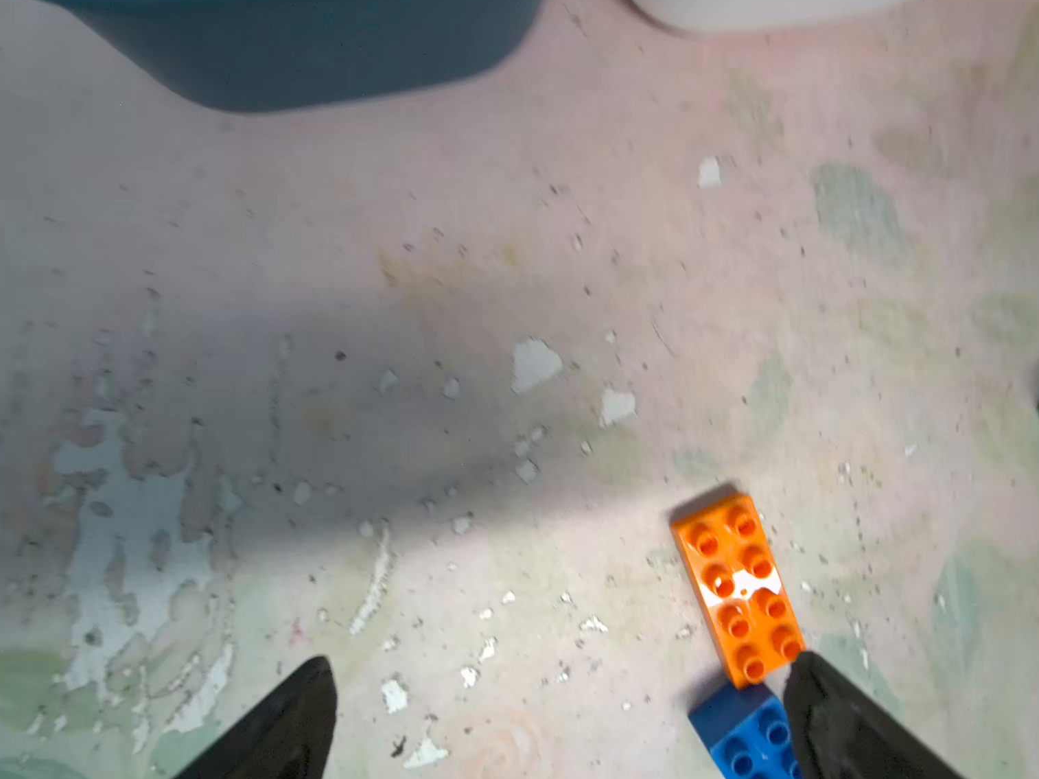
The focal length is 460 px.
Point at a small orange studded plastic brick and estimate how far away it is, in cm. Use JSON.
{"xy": [720, 537], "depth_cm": 17.4}
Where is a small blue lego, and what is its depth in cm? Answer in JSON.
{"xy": [742, 728], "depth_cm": 16.8}
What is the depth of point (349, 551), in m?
0.168
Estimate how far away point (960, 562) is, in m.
0.199
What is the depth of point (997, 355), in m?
0.200
